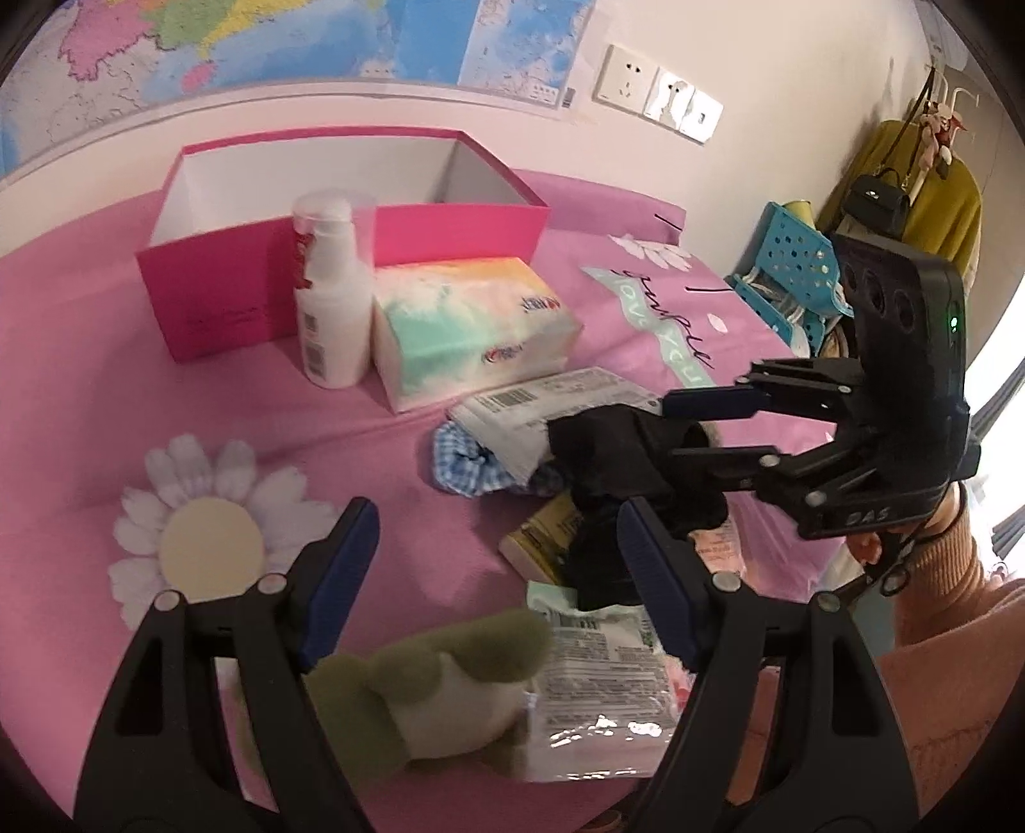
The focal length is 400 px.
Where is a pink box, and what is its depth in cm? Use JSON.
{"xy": [218, 258], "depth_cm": 16.8}
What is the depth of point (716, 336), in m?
0.399
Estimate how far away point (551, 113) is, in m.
0.382
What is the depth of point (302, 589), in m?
0.069
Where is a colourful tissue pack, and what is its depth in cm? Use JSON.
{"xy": [457, 328], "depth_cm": 21.0}
